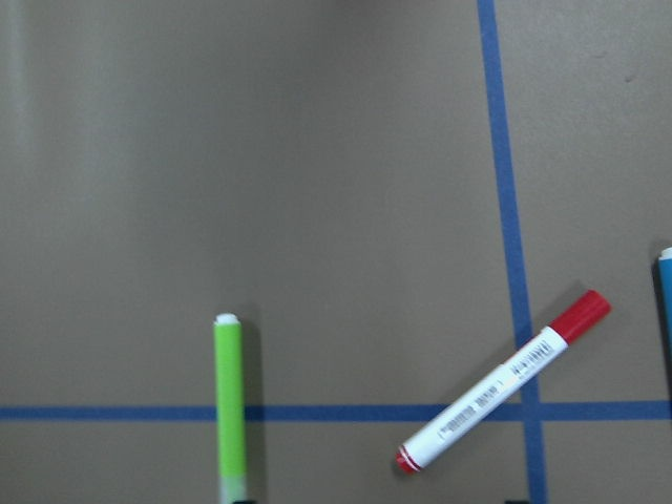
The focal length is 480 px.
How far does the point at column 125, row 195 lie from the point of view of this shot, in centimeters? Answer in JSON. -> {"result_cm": 34.4}
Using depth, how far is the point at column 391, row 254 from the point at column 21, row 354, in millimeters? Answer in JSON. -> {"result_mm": 273}
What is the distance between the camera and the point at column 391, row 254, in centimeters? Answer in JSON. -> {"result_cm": 29.9}
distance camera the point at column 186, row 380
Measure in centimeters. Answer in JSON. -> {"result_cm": 31.7}
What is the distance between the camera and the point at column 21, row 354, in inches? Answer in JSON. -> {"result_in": 13.6}
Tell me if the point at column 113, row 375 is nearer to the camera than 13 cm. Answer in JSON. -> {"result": false}
